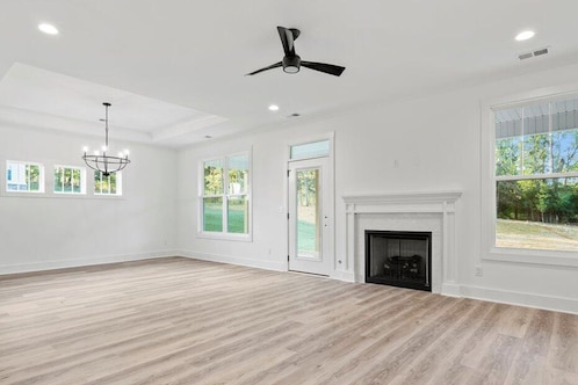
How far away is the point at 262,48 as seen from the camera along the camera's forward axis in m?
3.76

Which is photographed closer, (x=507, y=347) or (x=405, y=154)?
(x=507, y=347)

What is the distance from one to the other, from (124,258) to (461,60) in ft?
26.2

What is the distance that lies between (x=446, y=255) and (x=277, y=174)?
3499mm

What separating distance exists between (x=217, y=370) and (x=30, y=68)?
186 inches

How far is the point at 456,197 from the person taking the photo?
472 cm

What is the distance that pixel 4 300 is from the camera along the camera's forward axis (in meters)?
4.50

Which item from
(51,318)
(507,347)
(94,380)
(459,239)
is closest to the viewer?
(94,380)

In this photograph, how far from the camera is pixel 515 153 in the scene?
4443mm

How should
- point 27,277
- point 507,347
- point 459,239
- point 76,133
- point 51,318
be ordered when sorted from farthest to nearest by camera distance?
point 76,133 → point 27,277 → point 459,239 → point 51,318 → point 507,347

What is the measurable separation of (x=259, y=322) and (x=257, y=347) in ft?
2.14

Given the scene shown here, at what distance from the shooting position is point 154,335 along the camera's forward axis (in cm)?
316

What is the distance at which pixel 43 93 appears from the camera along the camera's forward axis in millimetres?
5621

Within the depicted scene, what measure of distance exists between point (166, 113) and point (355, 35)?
14.8 ft

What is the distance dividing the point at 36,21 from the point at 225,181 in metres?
5.19

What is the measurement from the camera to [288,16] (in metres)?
3.20

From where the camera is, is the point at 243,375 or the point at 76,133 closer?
the point at 243,375

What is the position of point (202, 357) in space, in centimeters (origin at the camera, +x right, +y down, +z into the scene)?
(-69, 132, 265)

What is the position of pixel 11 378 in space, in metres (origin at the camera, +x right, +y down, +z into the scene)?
(-1.95, 1.31, 2.33)

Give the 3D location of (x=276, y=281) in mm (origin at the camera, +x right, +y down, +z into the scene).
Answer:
(-208, 1517, 5741)

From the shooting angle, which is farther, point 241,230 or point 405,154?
point 241,230

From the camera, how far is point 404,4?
9.88 ft

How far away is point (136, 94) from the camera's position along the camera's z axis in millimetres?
5498
